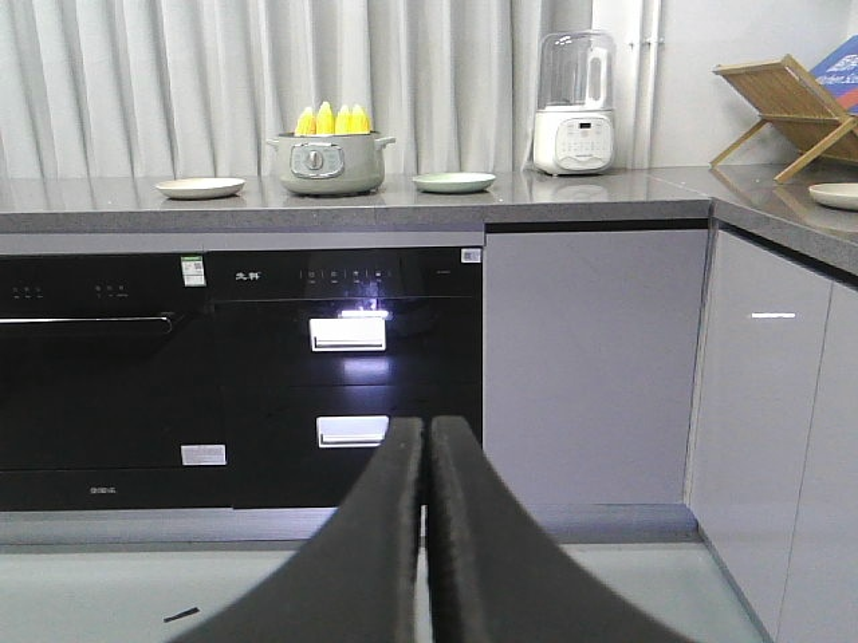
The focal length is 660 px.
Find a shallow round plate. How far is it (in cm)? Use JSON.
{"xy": [200, 188], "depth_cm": 147.9}
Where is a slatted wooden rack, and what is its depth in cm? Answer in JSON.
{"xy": [791, 101], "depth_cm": 156.2}
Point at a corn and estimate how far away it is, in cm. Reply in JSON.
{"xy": [326, 121], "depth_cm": 160.2}
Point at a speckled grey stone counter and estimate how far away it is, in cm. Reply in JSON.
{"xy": [590, 198], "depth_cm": 138.3}
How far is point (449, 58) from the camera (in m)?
1.826
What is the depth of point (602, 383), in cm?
146.9
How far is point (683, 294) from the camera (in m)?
1.401
